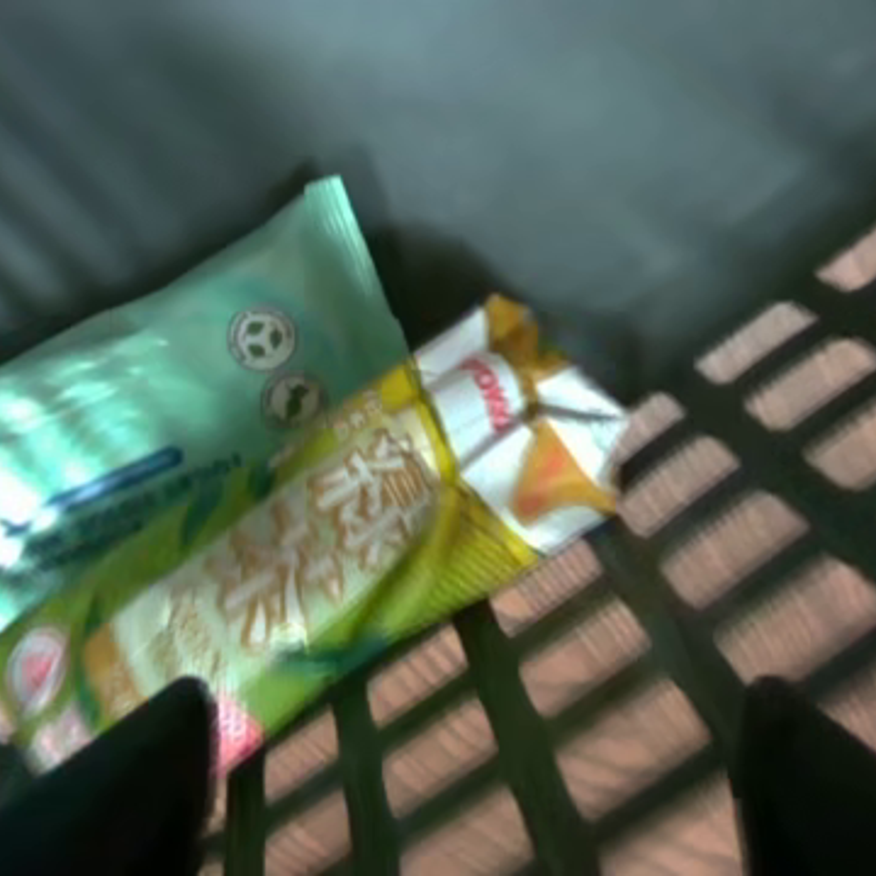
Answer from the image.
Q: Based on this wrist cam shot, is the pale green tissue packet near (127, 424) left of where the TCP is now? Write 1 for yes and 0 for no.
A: 1
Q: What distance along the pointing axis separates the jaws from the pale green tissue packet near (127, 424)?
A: 84 mm
